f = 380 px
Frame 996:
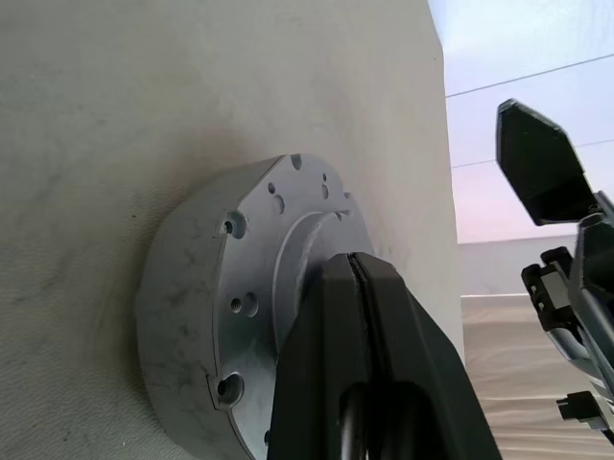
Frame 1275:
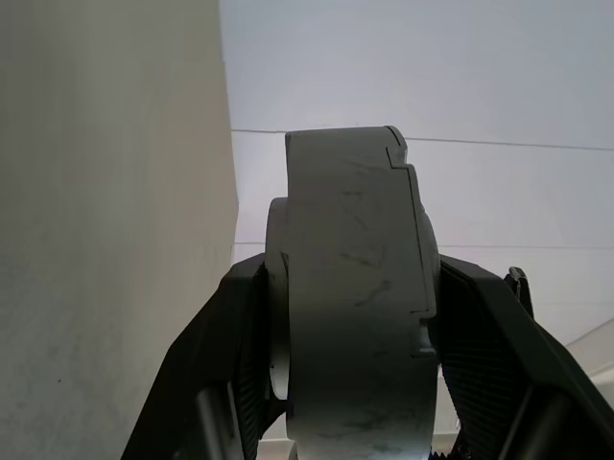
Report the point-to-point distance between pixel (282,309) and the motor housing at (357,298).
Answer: Around 1.8 centimeters.
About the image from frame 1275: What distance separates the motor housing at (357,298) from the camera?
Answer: Around 7.6 centimeters.
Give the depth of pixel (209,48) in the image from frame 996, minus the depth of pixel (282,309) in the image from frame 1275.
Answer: 4.0 centimeters.
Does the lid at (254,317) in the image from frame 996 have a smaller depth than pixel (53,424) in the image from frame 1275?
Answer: Yep.
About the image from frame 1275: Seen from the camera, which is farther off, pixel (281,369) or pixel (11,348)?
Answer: Pixel (11,348).
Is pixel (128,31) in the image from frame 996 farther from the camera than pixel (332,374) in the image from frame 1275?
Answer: Yep.
